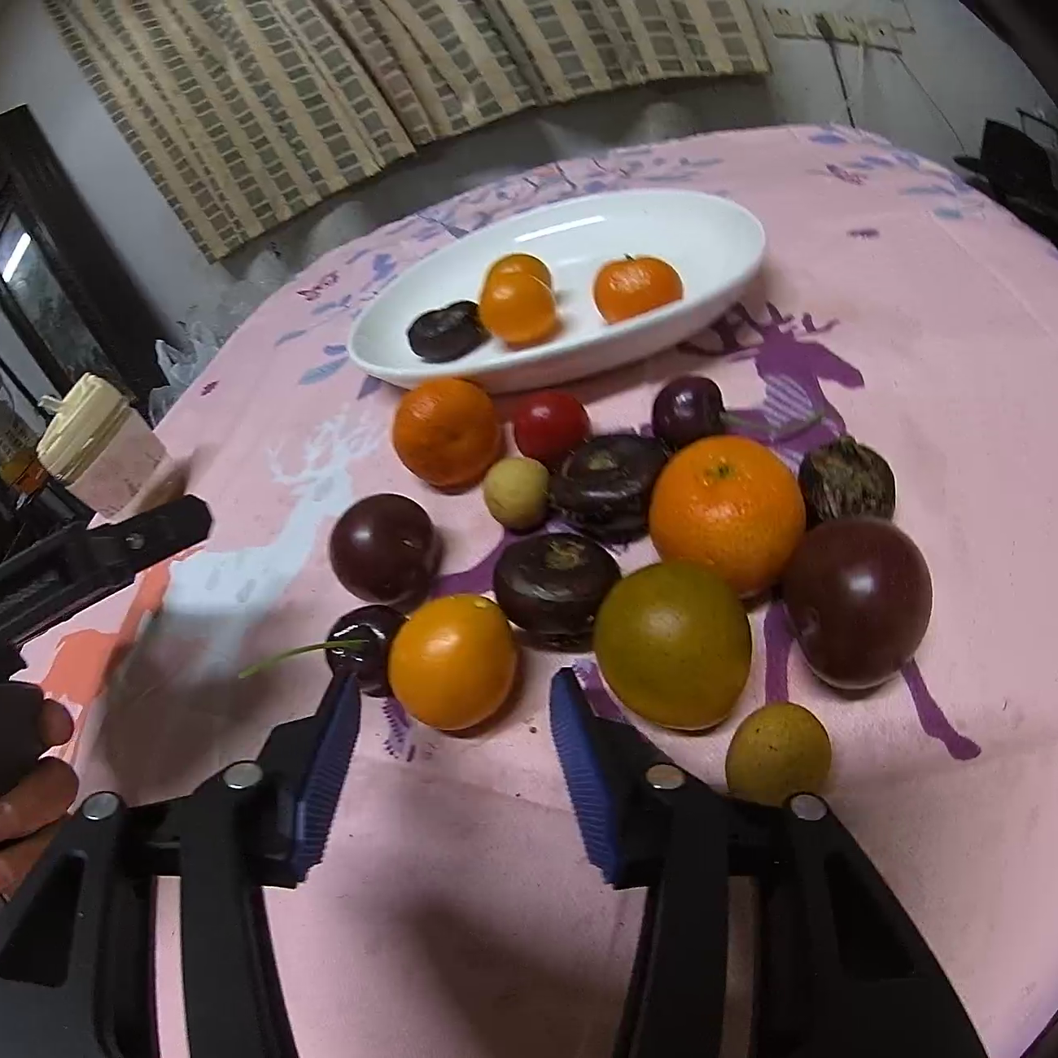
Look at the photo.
Q1. Suppose the picture is shown in a mirror. Does the white oval plate near (708, 237) then appear on the left?
a. yes
b. no
A1. a

Q2. In a depth map where nearer surfaces are rendered brighter, which of the orange near (455, 652) or the tangerine near (446, 435) would appear darker?
a. the tangerine
b. the orange
A2. a

Q3. Using top-left origin pixel coordinates, which of the tangerine near (446, 435) or the orange near (455, 652) has the minimum vertical coordinate?
a. the orange
b. the tangerine
A3. b

Q4. Scanning the photo from top to bottom, do you reach the tangerine near (446, 435) before the orange near (455, 652)?
a. yes
b. no
A4. a

